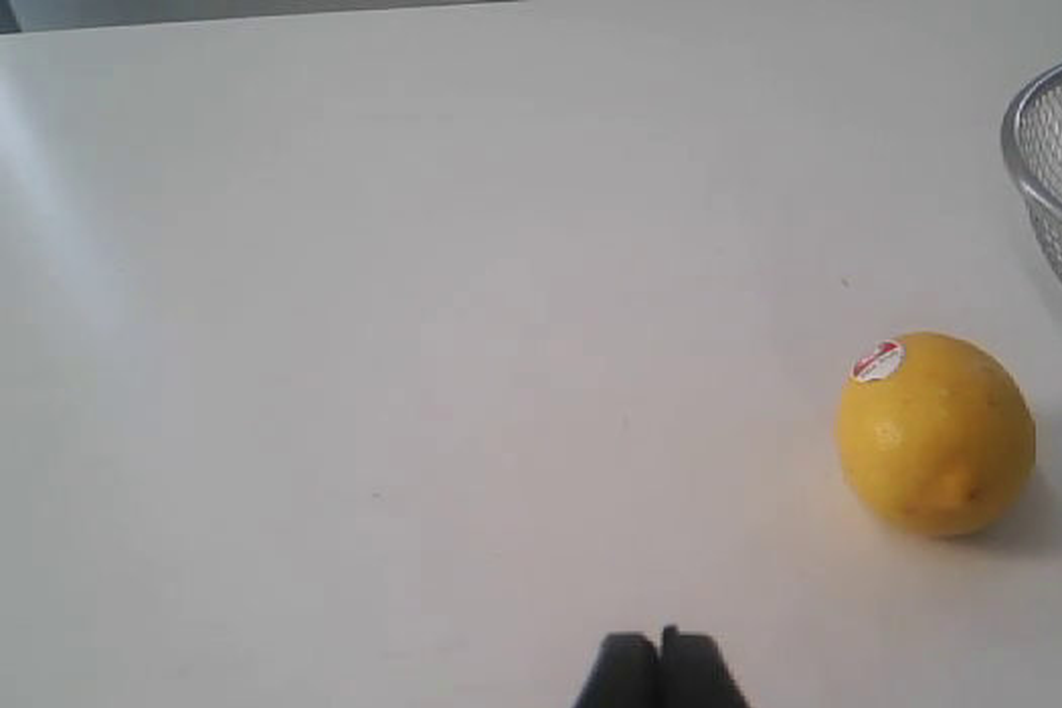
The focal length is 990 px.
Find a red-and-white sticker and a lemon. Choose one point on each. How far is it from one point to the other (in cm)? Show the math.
Red-and-white sticker: pixel (882, 363), depth: about 28.6 cm
Lemon: pixel (933, 419), depth: about 26.8 cm
Difference across the image: about 1.9 cm
Depth difference = 28.6 - 26.8 = 1.8 cm
Straight-line distance = sqrt(difference across the image^2 + depth difference^2) = sqrt(1.9^2 + 1.8^2) = 2.6 cm
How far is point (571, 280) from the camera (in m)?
0.409
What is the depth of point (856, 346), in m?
0.372
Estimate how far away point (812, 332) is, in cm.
37.9
